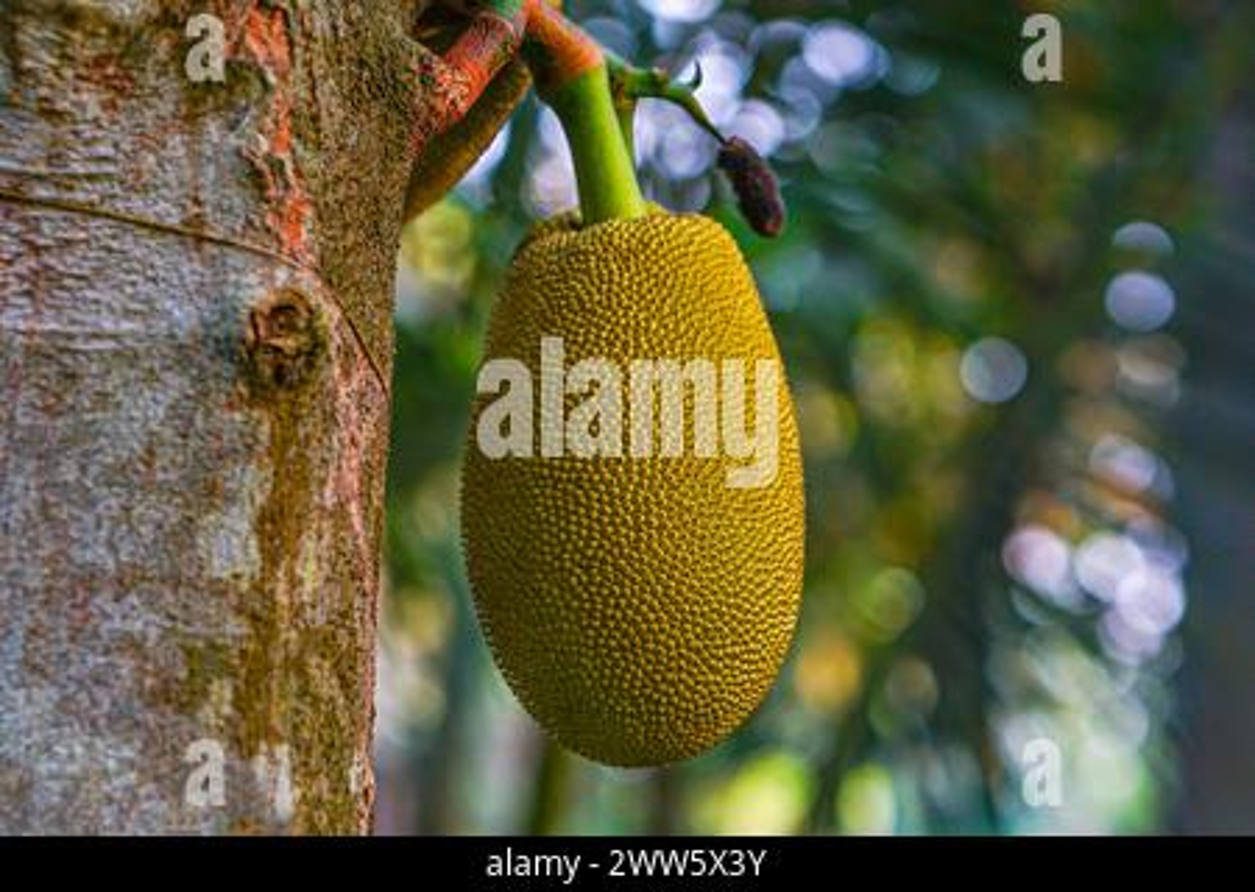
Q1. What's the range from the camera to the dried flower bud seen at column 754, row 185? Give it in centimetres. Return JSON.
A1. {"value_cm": 154.6}

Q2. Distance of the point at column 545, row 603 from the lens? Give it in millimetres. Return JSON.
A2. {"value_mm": 1386}

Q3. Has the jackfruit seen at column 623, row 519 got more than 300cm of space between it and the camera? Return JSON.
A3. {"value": false}

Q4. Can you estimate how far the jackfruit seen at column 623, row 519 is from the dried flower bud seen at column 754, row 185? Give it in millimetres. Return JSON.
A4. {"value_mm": 258}

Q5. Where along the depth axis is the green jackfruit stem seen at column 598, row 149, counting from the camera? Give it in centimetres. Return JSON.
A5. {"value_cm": 151.5}

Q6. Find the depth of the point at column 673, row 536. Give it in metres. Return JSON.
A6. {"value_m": 1.389}

